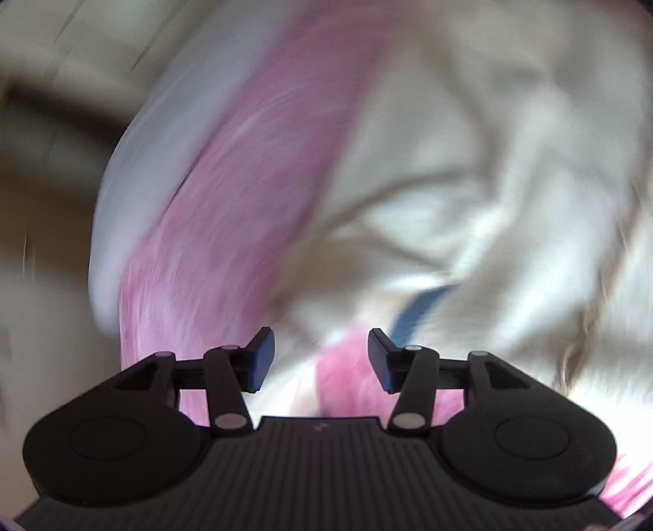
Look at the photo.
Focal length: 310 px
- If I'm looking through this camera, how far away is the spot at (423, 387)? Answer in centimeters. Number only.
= 7.5
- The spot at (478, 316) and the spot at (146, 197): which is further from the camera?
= spot at (146, 197)
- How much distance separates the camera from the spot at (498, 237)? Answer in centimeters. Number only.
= 18.4
